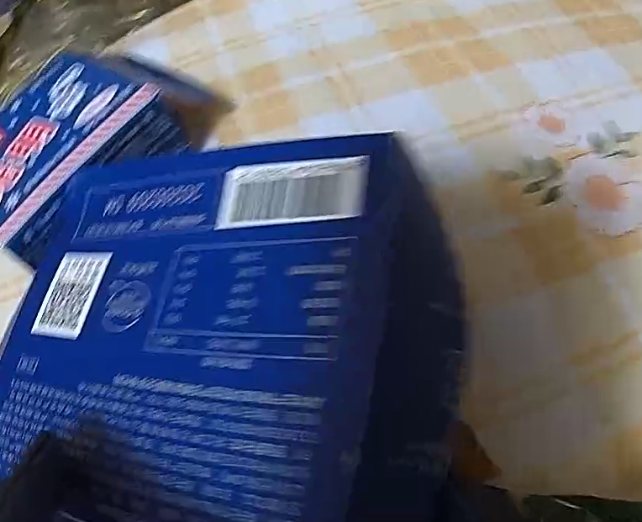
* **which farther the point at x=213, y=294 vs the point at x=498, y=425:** point at x=498, y=425
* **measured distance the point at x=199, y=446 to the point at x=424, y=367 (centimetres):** 5.2
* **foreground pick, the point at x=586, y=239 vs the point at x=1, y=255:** point at x=586, y=239
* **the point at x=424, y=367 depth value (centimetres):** 11.0
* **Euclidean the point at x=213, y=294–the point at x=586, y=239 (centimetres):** 13.4
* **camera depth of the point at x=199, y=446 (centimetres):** 10.3
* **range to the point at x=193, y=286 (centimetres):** 12.4
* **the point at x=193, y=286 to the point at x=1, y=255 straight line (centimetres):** 13.9
